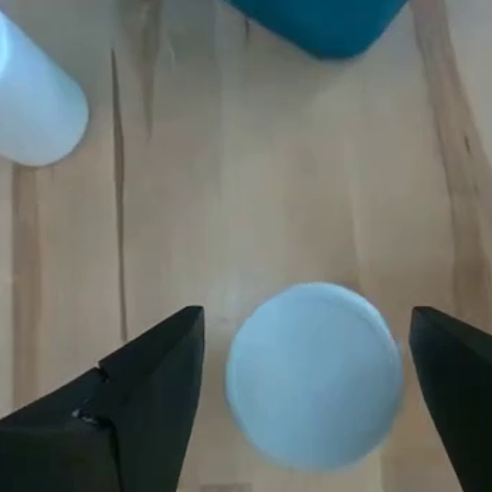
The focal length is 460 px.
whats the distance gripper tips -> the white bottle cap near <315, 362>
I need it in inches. Roughly 0.8 inches.
